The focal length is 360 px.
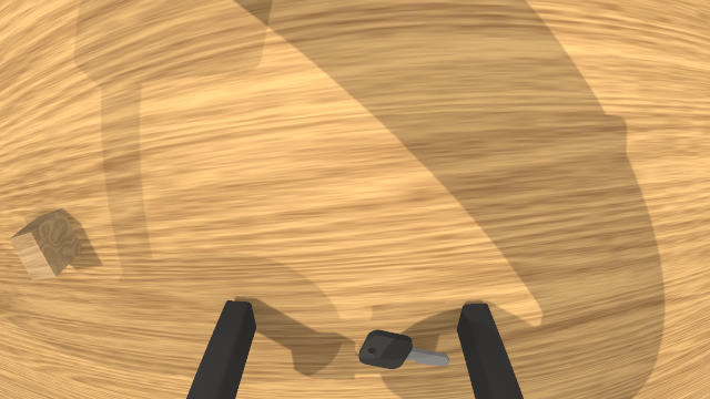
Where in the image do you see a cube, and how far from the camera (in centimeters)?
(47,245), 11.6 centimeters

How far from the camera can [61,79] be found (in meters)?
0.10

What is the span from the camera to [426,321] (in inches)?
5.79

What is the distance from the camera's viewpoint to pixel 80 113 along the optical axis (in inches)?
4.36

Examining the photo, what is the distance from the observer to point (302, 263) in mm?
135

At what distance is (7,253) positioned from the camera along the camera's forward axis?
0.474ft

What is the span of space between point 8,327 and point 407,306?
297 mm

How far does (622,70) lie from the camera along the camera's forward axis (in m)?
0.10

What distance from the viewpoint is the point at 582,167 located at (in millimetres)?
116

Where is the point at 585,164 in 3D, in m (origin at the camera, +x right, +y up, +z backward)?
(0.085, 0.013, -0.115)

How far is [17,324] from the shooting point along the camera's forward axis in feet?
0.57

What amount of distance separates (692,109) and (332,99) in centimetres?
14.8

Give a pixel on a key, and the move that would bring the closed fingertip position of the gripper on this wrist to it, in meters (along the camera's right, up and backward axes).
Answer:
(396, 351), offset (0.018, -0.019, -0.007)

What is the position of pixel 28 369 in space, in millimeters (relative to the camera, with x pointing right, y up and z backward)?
(-286, -149, -201)
